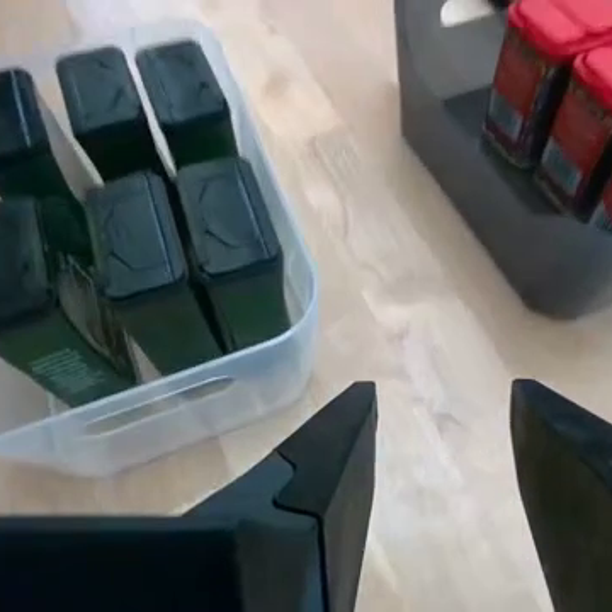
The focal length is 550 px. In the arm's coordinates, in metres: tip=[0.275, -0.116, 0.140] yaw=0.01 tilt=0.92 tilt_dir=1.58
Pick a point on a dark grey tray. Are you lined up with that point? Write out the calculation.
Dark grey tray: at (573, 266)
Spot straight below the gripper: (410, 536)
Offset right in the image ≈ 0.071 m
Offset up in the image ≈ 0.102 m
Image right, in the arm's axes = (cos(yaw), sin(yaw)) = (cos(0.01), sin(0.01)) = (1.000, 0.010)
Image up, in the arm's axes = (-sin(yaw), cos(yaw)) = (-0.010, 1.000)
Move = offset right × image right + offset up × image up = 0.071 × (1.000, 0.010) + 0.102 × (-0.010, 1.000) = (0.070, 0.103) m
Target = tip + move = (0.275, -0.116) + (0.070, 0.103) = (0.345, -0.013) m
Distance to move = √(0.070² + 0.103²) = 0.125 m
Lined up (within 0.02 m)? 0.125 ≥ 0.02, so no
